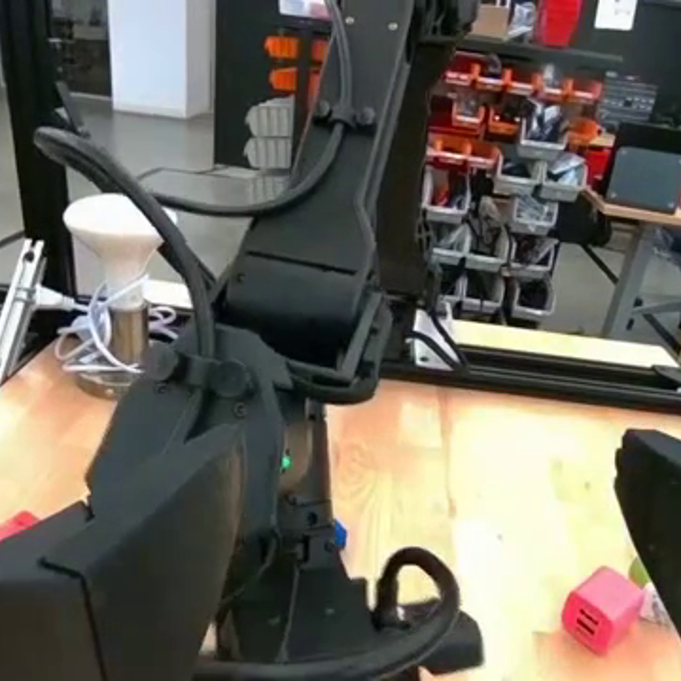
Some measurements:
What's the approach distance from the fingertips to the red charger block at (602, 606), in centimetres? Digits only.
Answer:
19.8
